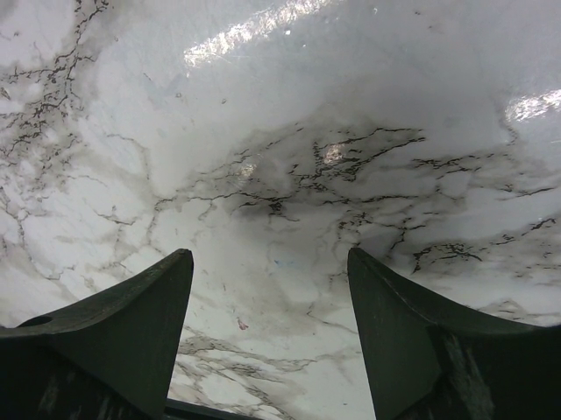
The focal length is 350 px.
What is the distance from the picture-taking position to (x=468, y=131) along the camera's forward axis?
0.108 meters

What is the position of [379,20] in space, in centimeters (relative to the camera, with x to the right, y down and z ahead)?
(2.9, -5.7, 10.1)

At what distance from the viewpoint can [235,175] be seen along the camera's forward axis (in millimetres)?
152

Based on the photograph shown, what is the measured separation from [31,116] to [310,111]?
156 mm

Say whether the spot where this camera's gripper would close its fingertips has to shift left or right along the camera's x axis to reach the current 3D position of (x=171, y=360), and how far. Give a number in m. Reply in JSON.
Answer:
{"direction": "left", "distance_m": 0.033}

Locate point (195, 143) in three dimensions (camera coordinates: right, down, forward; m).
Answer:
(-0.039, -0.030, 0.151)

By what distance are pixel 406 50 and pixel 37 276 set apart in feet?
1.059

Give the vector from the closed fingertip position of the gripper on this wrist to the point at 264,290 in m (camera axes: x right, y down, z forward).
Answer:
(-0.004, 0.023, 0.037)

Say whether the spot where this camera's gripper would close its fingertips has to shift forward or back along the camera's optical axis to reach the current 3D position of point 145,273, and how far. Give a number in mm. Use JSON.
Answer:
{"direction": "back", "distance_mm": 36}

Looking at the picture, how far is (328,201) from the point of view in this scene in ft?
0.464

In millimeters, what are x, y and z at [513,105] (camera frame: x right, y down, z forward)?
(68, -31, 100)

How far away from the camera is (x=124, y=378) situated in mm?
84

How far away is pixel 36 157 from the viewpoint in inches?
7.86

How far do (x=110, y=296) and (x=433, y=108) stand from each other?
11.1 cm

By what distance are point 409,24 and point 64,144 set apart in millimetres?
178

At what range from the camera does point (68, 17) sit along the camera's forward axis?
14.1cm

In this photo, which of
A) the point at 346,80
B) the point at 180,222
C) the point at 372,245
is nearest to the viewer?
the point at 346,80

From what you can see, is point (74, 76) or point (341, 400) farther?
point (341, 400)

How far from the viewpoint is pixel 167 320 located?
0.115m

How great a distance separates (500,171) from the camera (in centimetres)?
11.1

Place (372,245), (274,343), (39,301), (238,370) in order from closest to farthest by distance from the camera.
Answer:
(372,245)
(274,343)
(238,370)
(39,301)

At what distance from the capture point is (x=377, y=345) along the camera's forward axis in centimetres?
10.4

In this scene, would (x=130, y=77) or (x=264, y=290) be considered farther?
(x=264, y=290)

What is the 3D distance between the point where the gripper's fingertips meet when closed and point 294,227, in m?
0.018

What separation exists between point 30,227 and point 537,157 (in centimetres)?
29.9

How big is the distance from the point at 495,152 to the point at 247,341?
175 mm
